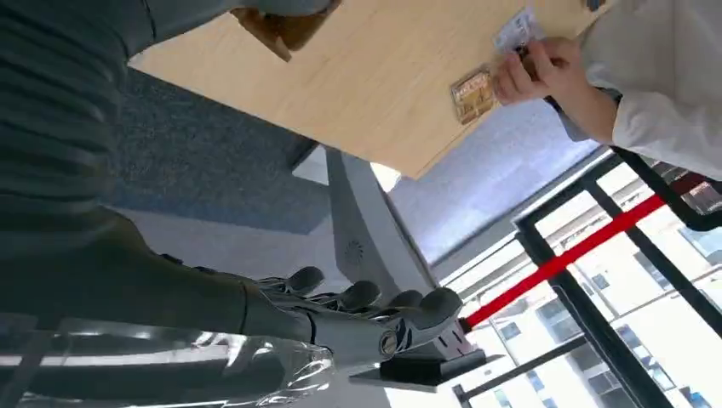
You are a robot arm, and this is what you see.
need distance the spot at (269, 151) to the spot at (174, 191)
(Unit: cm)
43 centimetres

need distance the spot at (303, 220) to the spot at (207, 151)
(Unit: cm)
75 centimetres

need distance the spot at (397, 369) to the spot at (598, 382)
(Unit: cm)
237 centimetres

